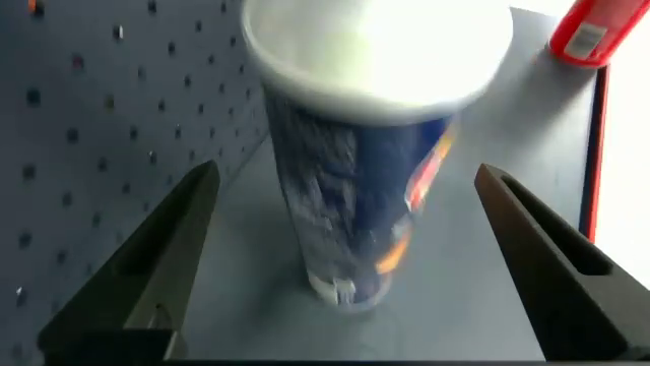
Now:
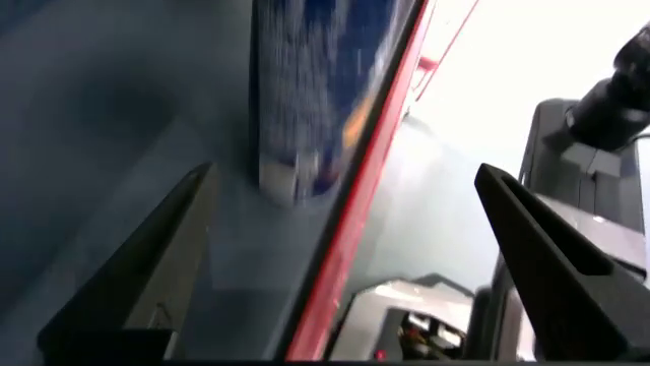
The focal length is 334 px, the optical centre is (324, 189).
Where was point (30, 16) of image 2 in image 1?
[231, 186]
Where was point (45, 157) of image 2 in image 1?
[258, 344]
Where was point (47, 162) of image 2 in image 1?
[261, 350]
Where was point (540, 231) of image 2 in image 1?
on the gripper
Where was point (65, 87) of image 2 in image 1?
[265, 262]
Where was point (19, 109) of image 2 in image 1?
[232, 288]
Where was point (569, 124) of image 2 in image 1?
out of view
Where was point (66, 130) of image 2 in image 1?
[272, 312]
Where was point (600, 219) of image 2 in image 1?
out of view
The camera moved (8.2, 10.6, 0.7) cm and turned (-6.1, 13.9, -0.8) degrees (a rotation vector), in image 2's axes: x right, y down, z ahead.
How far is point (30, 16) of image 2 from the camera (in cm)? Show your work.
Same point in image 1: (231, 186)
Lens distortion: small
Corrected for the turn = (231, 186) rotated by (6.1, -13.9, 0.8) degrees = (134, 146)
Shift in y = 146 - 16 = 130 px
Pixels from centre = 146 - 189 = -43 px
Depth = (focal length × move down - pixels from centre × move ahead) / shift = (334 × 10.6 - (-43) × 0.7) / 130 = (3540.4 - (-30.1)) / 130 = 3570.5 / 130 = 27.5 cm
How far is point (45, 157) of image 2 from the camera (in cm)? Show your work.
Same point in image 1: (258, 344)
Lens distortion: small
Corrected for the turn = (258, 344) rotated by (6.1, -13.9, 0.8) degrees = (171, 312)
Shift in y = 312 - 157 = 155 px
Pixels from centre = 312 - 189 = 123 px
Depth = (focal length × move down - pixels from centre × move ahead) / shift = (334 × 10.6 - 123 × 0.7) / 155 = (3540.4 - 86.1) / 155 = 3454.3 / 155 = 22.3 cm
